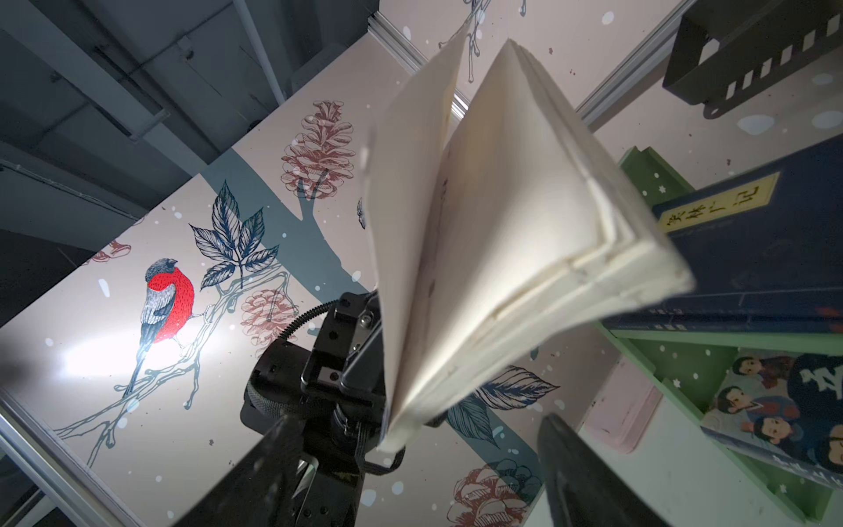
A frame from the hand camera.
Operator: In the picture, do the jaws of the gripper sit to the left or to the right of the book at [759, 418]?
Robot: Left.
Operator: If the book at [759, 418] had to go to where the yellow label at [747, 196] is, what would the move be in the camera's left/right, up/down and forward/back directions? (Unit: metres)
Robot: Left 0.043 meters; up 0.174 meters; back 0.030 meters.
